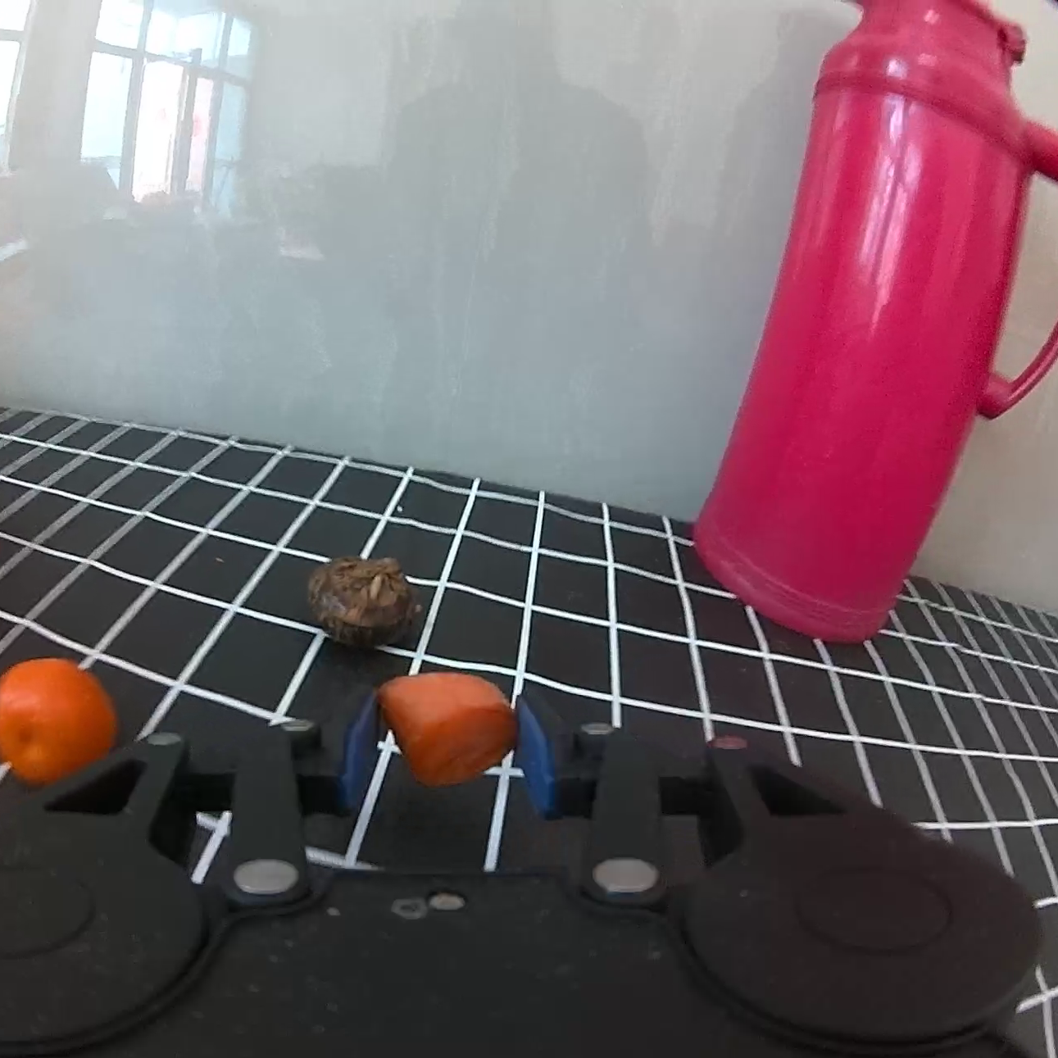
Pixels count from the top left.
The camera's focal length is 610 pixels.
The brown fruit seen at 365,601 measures 4 cm across.
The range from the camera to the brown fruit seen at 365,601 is 22 cm.
